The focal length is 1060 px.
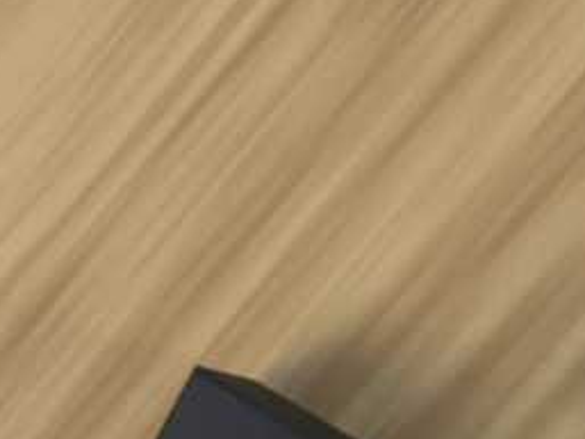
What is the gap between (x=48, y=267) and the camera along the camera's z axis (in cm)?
21.6

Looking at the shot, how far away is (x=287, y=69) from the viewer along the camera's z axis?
21.0cm

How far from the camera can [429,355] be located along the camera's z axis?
18.9cm

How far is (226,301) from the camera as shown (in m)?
0.203
